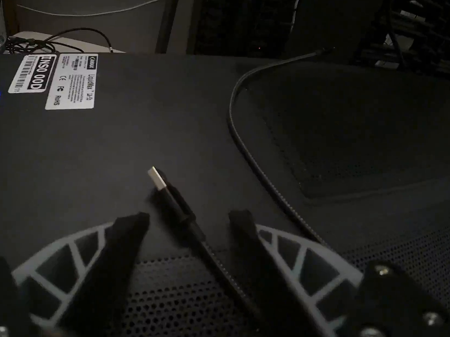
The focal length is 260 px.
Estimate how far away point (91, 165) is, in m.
0.138
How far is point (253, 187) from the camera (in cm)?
14.4
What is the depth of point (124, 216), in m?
0.122
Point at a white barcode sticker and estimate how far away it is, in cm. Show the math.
Location: (72, 89)
Edge pixels: (52, 80), (95, 83)
Span in pixels = √((95 − 52)² + (83 − 80)²) = 43 px
Real span ≈ 3.1 cm
Distance from the camera = focal length × real span ÷ span in pixels = 260 × 3.1 ÷ 43 = 18.7 cm
